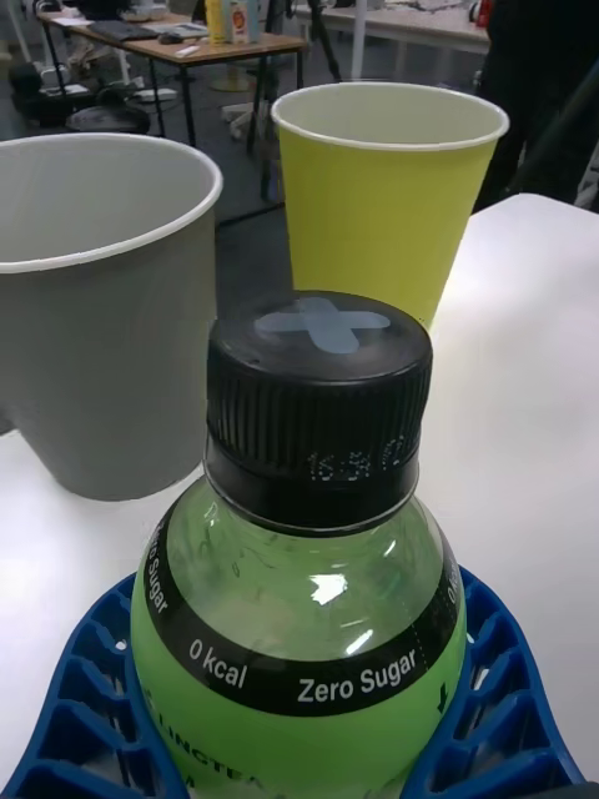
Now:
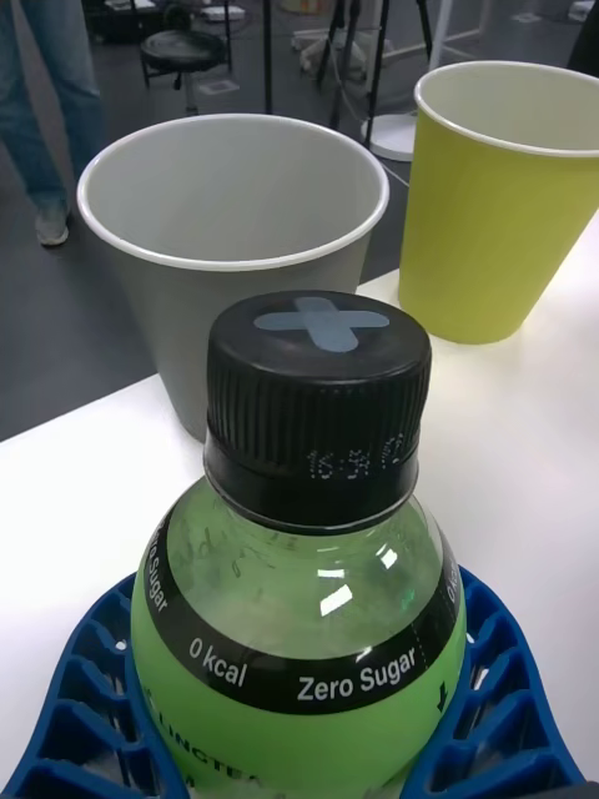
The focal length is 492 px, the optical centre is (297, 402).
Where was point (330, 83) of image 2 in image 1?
[259, 148]
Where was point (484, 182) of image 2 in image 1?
[348, 188]
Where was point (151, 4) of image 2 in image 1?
[84, 89]
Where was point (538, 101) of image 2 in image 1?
[408, 118]
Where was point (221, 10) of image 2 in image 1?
[152, 92]
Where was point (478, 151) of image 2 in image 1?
[335, 156]
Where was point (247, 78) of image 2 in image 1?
hidden
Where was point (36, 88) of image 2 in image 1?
out of view
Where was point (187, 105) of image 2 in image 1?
hidden
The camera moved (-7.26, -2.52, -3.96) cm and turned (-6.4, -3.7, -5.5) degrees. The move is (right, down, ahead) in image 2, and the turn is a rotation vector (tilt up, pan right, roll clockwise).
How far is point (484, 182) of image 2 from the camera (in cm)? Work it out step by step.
In image 1: (348, 188)
Lens distortion: small
Without the rotation = (348, 188) rotated by (6.4, 3.7, 5.5) degrees = (409, 124)
Parallax in x = 409 - 484 = -75 px
Pixels from centre = 409 - 297 = 112 px
Depth = (focal length * move right - pixels from centre * move ahead) / parallax = (492 * (-7.26) - 112 * (-3.96)) / (-75) = (-3571.92 - (-443.52)) / (-75) = -3128.4 / (-75) = 41.7 cm
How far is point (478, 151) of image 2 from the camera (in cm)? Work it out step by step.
In image 1: (335, 156)
Lens distortion: small
Without the rotation = (335, 156) rotated by (6.4, 3.7, 5.5) degrees = (399, 87)
Parallax in x = 399 - 478 = -79 px
Pixels from centre = 399 - 297 = 102 px
Depth = (focal length * move right - pixels from centre * move ahead) / parallax = (492 * (-7.26) - 102 * (-3.96)) / (-79) = (-3571.92 - (-403.92)) / (-79) = -3168 / (-79) = 40.1 cm
